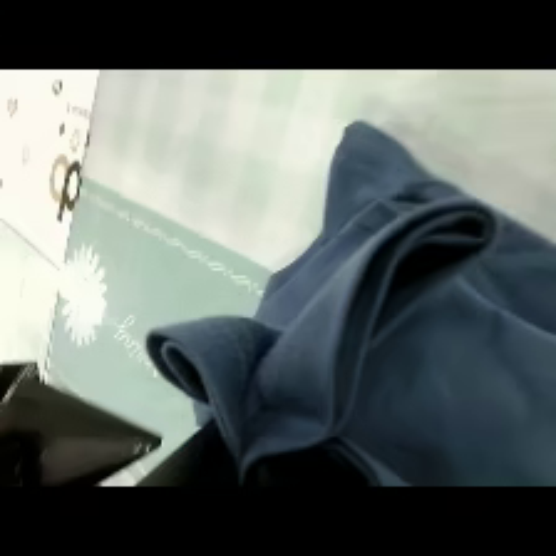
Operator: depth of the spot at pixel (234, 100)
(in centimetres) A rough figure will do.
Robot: 47 centimetres.
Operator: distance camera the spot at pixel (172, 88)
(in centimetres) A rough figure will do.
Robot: Around 54 centimetres.
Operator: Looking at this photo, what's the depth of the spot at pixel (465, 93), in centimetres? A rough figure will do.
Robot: Depth: 32 centimetres.
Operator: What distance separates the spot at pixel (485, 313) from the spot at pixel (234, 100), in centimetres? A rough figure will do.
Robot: approx 28 centimetres
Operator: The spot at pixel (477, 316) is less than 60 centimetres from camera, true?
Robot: yes
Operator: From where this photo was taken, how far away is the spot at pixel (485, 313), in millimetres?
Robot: Looks like 293 millimetres.
